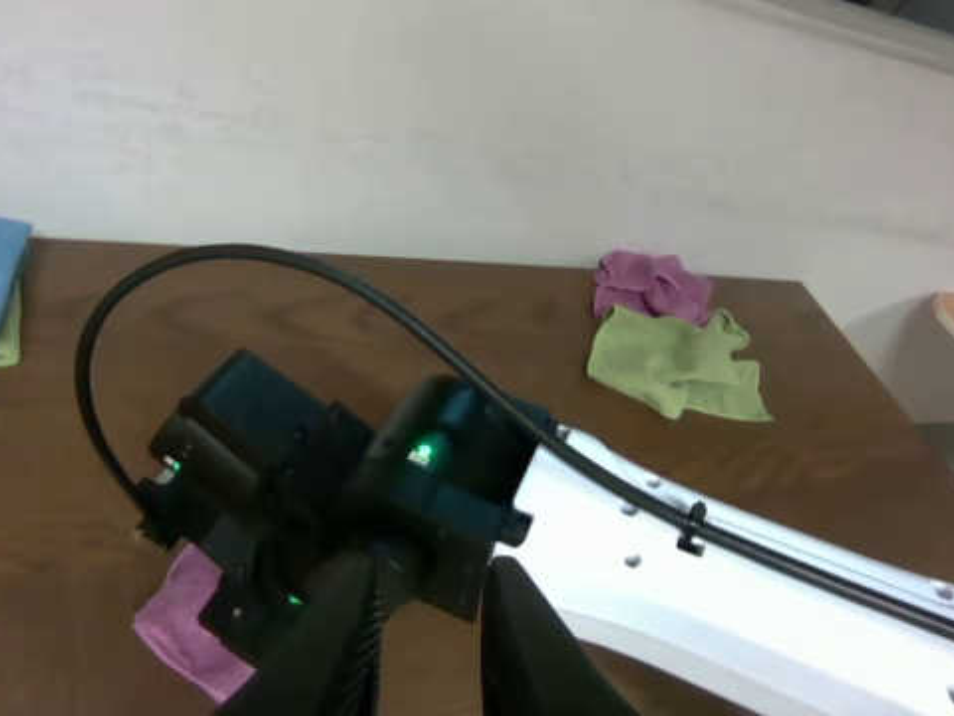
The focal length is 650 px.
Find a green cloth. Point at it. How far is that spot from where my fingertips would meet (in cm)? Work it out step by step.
Where the fingertips would meet: at (419, 587), depth ≈ 9.5 cm
Green cloth: at (656, 357), depth ≈ 77.8 cm
Forward = object depth − fingertip depth = 77.8 − 9.5 = 68.3 cm
Right of the fingertips ≈ 27.9 cm
Down from the fingertips ≈ -3.6 cm
Straight-line distance = √(forward² + right² + down²) = √(68.3² + 27.9² + (-3.6)²) = 73.9 cm
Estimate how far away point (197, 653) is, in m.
0.433
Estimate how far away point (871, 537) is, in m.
0.742
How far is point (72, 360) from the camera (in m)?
0.575
